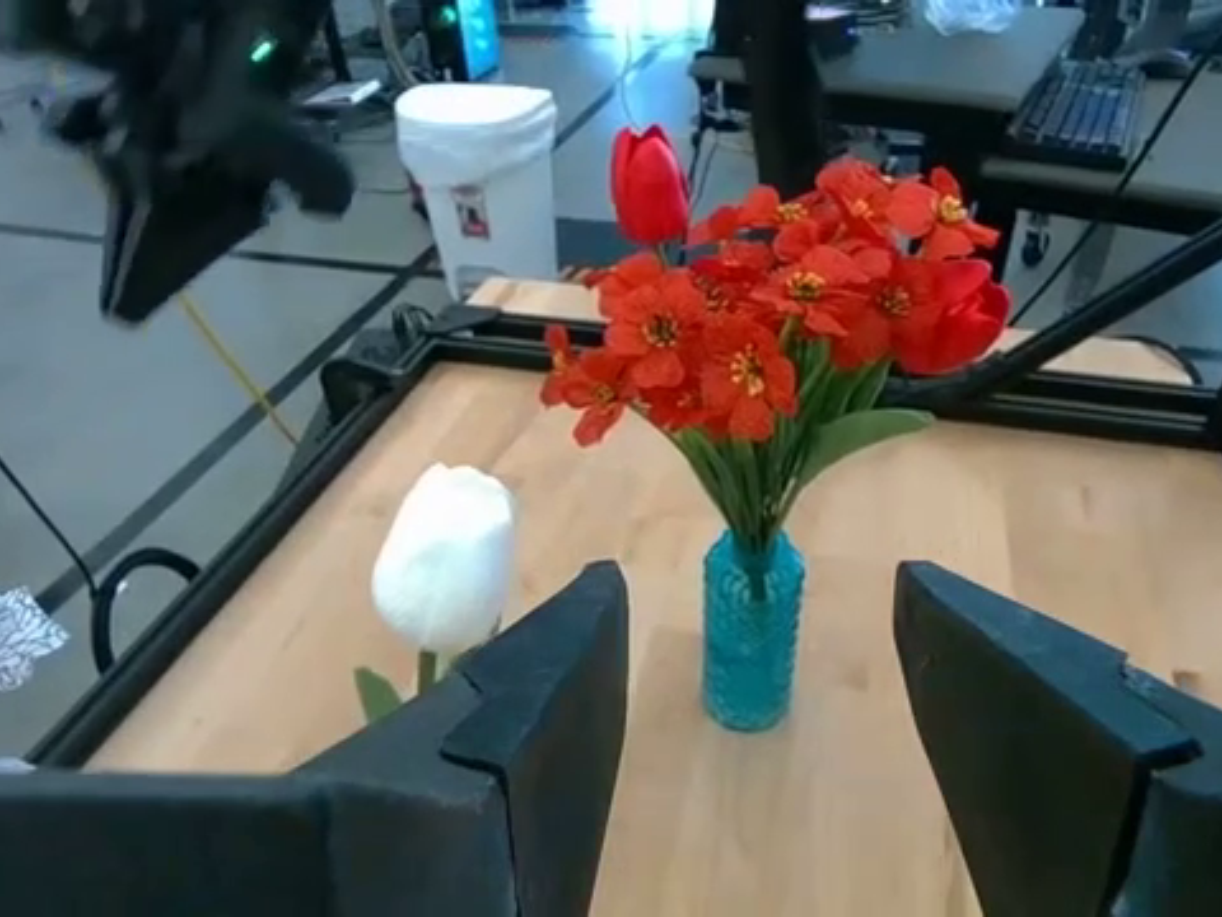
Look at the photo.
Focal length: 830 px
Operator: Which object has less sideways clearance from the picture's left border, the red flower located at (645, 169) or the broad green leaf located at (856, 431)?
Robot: the red flower
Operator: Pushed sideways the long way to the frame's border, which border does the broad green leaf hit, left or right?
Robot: left
